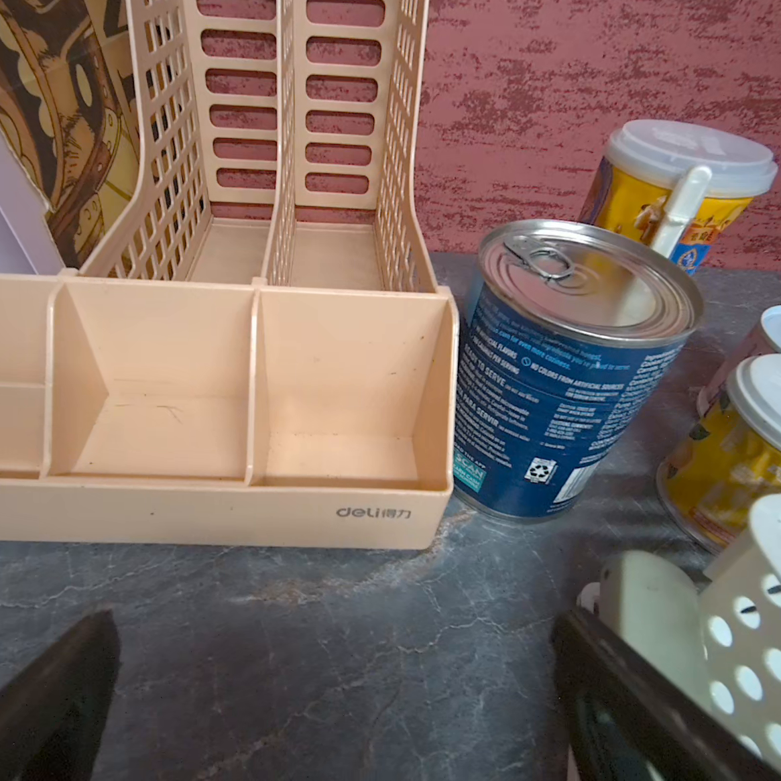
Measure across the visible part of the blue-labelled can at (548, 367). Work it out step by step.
True size ≈ 7.6 cm
Edge pixels: (464, 312), (630, 421)
Size in pixels = √((630 − 464)² + (421 − 312)²) = 199 px
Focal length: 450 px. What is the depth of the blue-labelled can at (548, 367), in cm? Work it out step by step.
Depth = focal length × true size / size in pixels = 450 × 7.6 / 199 = 17.2 cm
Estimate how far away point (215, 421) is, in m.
0.219
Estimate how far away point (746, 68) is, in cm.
35.8
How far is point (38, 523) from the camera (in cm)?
19.4
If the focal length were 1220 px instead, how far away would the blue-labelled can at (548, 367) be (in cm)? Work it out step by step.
Depth = focal length × true size / size in pixels = 1220 × 7.6 / 199 = 46.6 cm
